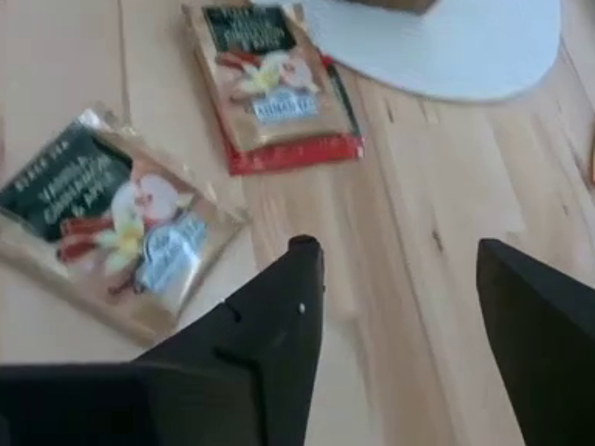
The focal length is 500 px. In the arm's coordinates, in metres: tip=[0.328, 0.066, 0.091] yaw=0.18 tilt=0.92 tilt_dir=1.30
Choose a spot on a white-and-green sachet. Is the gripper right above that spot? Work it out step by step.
White-and-green sachet: pixel (105, 224)
Going straight down, the gripper lands at: (239, 322)
Gap right in the picture ~ -0.054 m
Gap up in the picture ~ 0.030 m
Picture right, in the arm's axes = (cos(yaw), sin(yaw)) = (cos(0.18), sin(0.18)) = (0.984, 0.179)
Picture up, in the arm's axes = (-sin(yaw), cos(yaw)) = (-0.179, 0.984)
Move = gap right * picture right + gap up * picture up = -0.054 * (0.984, 0.179) + 0.030 * (-0.179, 0.984) = (-0.059, 0.020) m
New position = tip + move = (0.328, 0.066) + (-0.059, 0.020) = (0.269, 0.086) m
Length of the move = sqrt((-0.059)**2 + 0.020**2) = 0.062 m
Lined up (within 0.02 m)? 0.062 >= 0.02, so no
